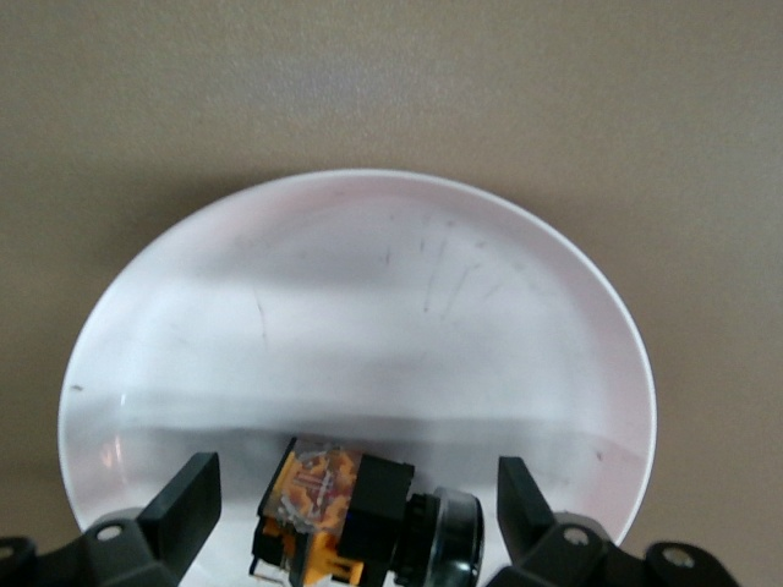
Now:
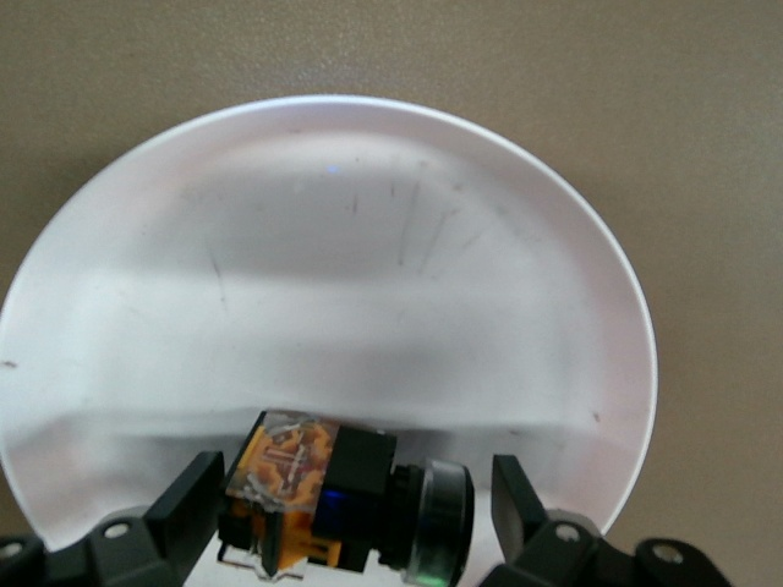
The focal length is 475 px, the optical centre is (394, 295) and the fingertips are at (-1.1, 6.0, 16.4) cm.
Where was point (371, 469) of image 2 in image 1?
[391, 497]
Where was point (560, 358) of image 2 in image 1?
[566, 380]
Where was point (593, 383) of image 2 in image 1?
[597, 398]
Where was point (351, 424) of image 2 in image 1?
[373, 451]
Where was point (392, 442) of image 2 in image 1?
[409, 470]
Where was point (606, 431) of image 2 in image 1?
[611, 437]
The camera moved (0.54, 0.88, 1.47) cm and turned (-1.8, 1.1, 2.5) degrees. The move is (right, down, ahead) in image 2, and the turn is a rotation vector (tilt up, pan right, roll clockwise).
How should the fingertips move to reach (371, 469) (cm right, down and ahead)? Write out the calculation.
In image 1: (391, 497)
Lens distortion: small
With the camera's turn undone = (391, 497) rotated by (1.8, -1.1, -2.5) degrees = (390, 480)
Disparity in x = 390 − 371 = 19 px
Pixels from centre = 390 − 394 = -4 px
Depth = (focal length × move right − pixels from centre × move ahead) ÷ disparity = (475 × 0.54 − (-4) × 1.47) ÷ 19 = (256.5 − (-5.88)) ÷ 19 = 262.38 ÷ 19 = 13.8 cm
Right of the camera = (x − centre x) × depth ÷ focal length = (371 − 394) × 13.8 ÷ 475 = -0.7 cm
Down from the camera = (y − centre y) × depth ÷ focal length = (469 − 295) × 13.8 ÷ 475 = 5.1 cm
Offset = (right, down, depth) − fingertips = (-0.7, 5.1, 13.8) − (-1.1, 6.0, 16.4) = (0.4, -0.9, -2.6) cm
Is that point where the fingertips would close? maybe
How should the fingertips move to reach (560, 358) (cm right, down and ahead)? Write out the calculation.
In image 1: (566, 380)
Lens distortion: small
With the camera's turn undone = (566, 380) rotated by (1.8, -1.1, -2.5) degrees = (558, 357)
Disparity in x = 558 − 560 = -2 px, too small to triangulate
Estimated depth ≈ 14.9 cm
Right of the camera = (x − centre x) × depth ÷ focal length = (560 − 394) × 14.9 ÷ 475 = 5.2 cm
Down from the camera = (y − centre y) × depth ÷ focal length = (358 − 295) × 14.9 ÷ 475 = 2.0 cm
Offset = (right, down, depth) − fingertips = (5.2, 2.0, 14.9) − (-1.1, 6.0, 16.4) = (6.3, -4.0, -1.5) cm
Is that point where the fingertips would close? no
